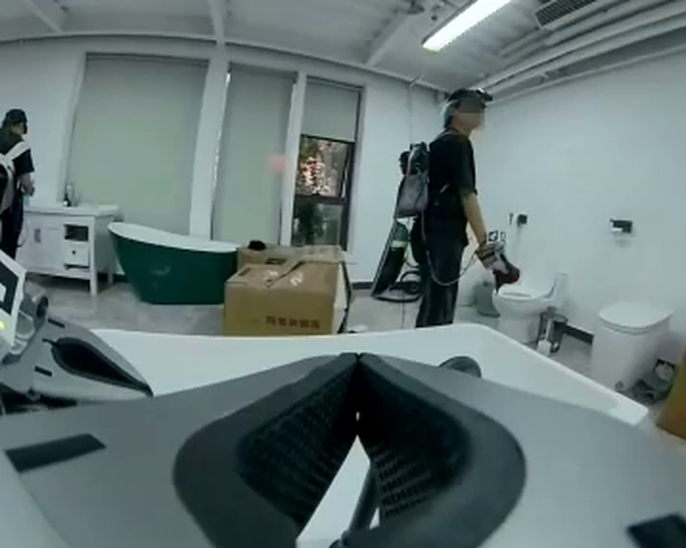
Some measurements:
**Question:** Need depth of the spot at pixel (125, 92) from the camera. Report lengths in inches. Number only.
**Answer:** 90.9

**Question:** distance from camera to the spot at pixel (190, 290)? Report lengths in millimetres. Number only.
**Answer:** 2412

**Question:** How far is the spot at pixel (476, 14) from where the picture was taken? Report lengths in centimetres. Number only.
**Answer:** 138.4

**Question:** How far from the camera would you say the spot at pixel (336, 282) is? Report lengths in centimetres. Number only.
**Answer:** 184.0

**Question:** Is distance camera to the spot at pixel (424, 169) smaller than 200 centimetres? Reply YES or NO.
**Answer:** YES.

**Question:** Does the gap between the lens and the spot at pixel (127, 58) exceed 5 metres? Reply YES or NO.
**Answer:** NO.

